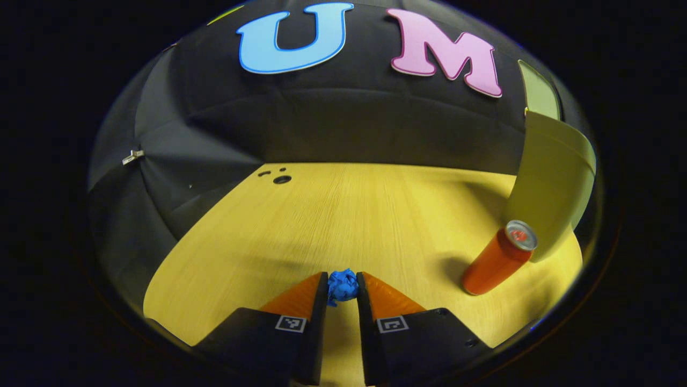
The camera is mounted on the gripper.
Pixel (341, 161) or pixel (341, 303): which one is nearer the camera? Answer in a sentence.
Between pixel (341, 303) and pixel (341, 161), the nearer to the camera turns out to be pixel (341, 303).
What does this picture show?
A gripper holds a crumpled blue object over a wooden table with a red-orange can on it, in front of a dark backdrop with large letters.
Determine whether the blue crumpled paper at (343, 285) is located at a distance greater than 10 cm from the camera.
Yes.
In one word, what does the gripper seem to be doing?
Grasping
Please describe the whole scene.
A wide-angle view shows a light wooden table with a red-orange can on the right, next to a curved yellowish-green object. At the bottom, two gripper fingers with orange parts and printed markers hold something blue and crumpled. Behind the table is dark fabric with a blue letter U and a pink letter M.
How far from the camera would you say the table at (343, 215) is, in centimeters? Answer in a sentence.
The estimated depth of the table at (343, 215) from the camera is 32.4 cm.
Camera-to-pixel (438, 162) range, in centimeters? Answer in a sentence.
The estimated depth of pixel (438, 162) from the camera is 47.5 cm.
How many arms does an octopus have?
An octopus has eight arms.
